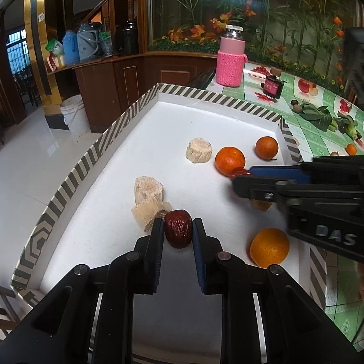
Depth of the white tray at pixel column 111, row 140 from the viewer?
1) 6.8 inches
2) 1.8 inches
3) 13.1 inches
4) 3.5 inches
1
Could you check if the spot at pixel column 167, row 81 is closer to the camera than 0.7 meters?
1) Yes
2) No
2
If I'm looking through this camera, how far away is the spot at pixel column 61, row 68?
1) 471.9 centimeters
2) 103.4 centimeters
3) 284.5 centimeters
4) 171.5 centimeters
2
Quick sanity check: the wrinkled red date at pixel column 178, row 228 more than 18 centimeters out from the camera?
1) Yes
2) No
2
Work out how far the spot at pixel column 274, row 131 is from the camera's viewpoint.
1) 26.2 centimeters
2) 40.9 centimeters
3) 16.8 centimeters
1
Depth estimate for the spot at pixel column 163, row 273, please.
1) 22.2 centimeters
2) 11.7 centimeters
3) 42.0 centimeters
2
